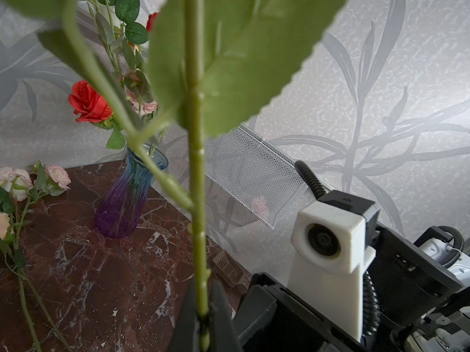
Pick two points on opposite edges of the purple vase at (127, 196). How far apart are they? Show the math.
Real size ≈ 8.7 cm
Edge pixels: (111, 189), (144, 205)
Size in pixels = √((144 − 111)² + (205 − 189)²) = 37 px
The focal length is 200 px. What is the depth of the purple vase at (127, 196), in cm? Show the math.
Distance from the camera = focal length × real size ÷ size in pixels = 200 × 8.7 ÷ 37 = 47.0 cm
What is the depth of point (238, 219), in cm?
75.9
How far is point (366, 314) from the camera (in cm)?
13.5
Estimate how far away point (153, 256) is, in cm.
53.9
